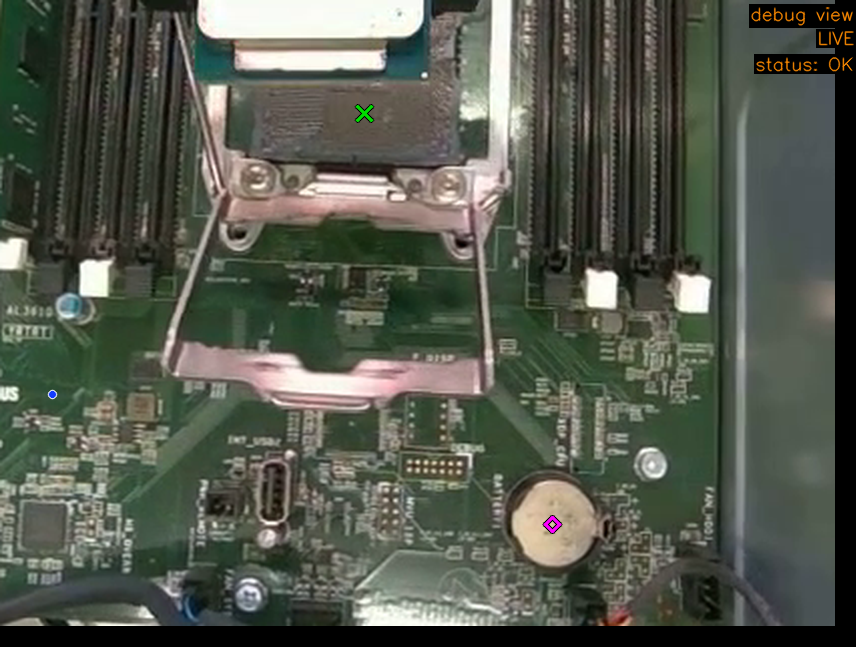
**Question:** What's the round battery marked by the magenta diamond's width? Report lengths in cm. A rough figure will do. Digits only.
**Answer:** 2

